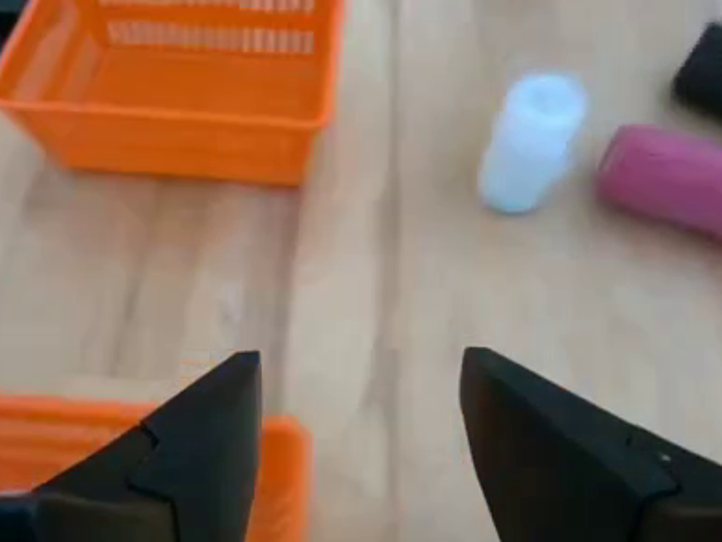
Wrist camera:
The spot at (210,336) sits 25.2 cm from the camera.
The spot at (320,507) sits 22.0 cm from the camera.
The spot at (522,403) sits 8.5 cm from the camera.
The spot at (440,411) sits 24.3 cm from the camera.
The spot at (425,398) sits 24.5 cm from the camera.
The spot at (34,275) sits 26.0 cm from the camera.
